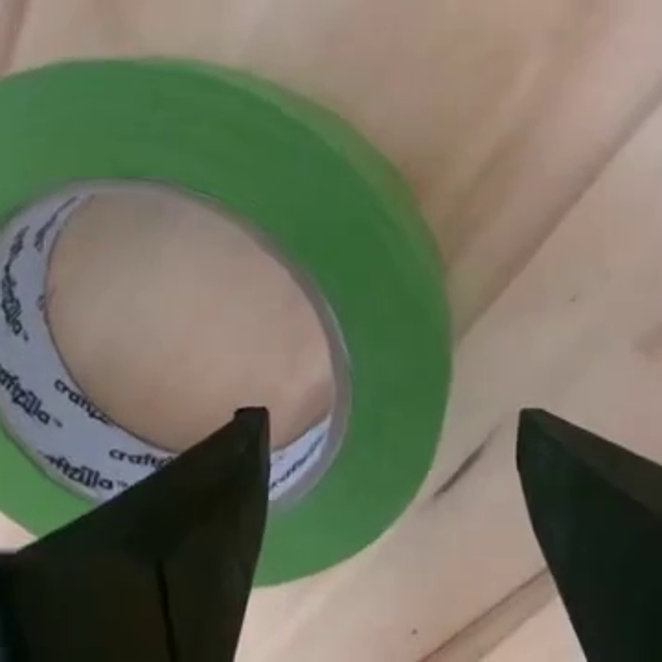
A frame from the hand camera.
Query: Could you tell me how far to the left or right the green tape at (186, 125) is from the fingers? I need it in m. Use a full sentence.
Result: The TCP must translate sideways to align with the green tape at (186, 125), by 0.038 m left.
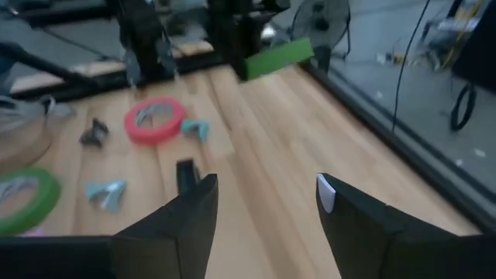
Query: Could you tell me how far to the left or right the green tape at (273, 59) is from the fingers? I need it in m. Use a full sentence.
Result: The TCP must translate sideways to align with the green tape at (273, 59), by 0.023 m right.
